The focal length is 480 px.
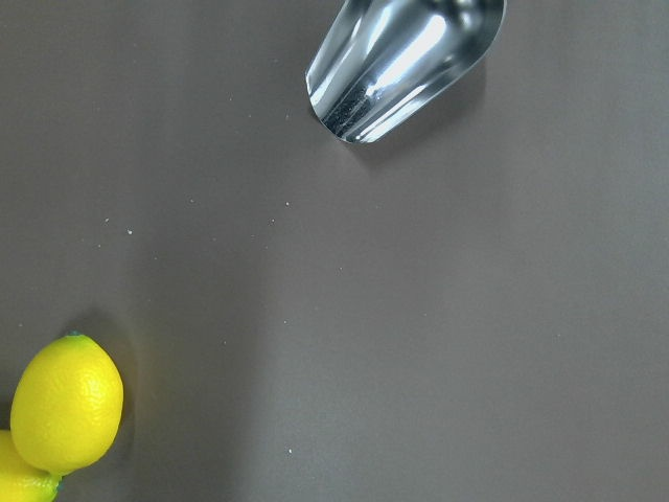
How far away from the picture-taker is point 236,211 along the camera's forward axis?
356mm

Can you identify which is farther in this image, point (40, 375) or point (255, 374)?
point (255, 374)

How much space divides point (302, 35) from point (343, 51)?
4.4 cm

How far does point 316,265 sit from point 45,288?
0.203 m

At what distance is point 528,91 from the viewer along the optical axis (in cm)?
35.1

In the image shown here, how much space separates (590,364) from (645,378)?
4.1 cm

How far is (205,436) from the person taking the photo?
0.357 metres

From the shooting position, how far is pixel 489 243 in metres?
0.352

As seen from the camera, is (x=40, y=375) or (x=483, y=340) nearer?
(x=40, y=375)

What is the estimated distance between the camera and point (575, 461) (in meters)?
0.350

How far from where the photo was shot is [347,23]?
1.079ft

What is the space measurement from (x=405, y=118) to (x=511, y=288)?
144mm

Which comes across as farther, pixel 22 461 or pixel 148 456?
pixel 148 456

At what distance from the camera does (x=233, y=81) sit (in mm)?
357

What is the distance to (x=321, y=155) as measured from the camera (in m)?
0.355

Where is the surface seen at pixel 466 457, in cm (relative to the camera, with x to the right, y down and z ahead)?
(9.5, 15.2, 35.2)

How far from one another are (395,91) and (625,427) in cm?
29.3

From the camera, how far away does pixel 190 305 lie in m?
0.357

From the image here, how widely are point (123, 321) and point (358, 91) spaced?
23.9 cm

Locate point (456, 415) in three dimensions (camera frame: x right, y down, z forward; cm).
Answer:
(8.8, 12.1, 35.2)

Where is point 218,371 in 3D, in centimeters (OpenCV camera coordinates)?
(-8.6, 9.0, 35.7)
